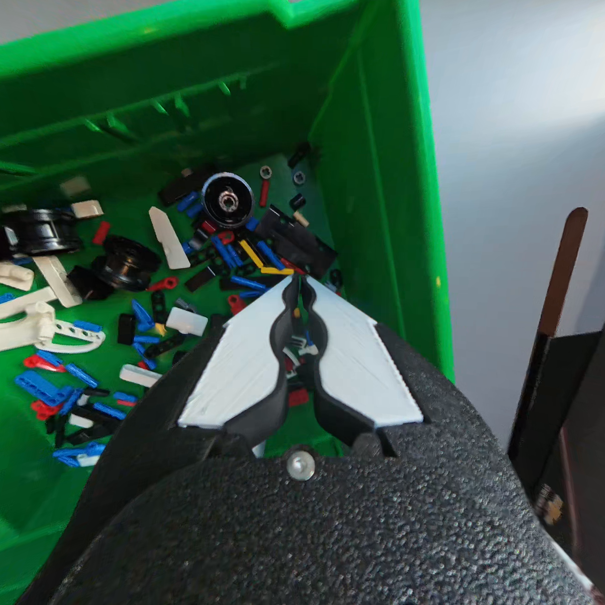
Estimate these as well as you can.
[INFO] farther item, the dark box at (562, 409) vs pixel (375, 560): dark box at (562, 409)
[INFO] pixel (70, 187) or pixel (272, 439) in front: pixel (70, 187)
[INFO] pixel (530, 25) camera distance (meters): 0.16
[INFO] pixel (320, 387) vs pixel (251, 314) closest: pixel (320, 387)
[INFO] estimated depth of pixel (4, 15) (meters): 0.13
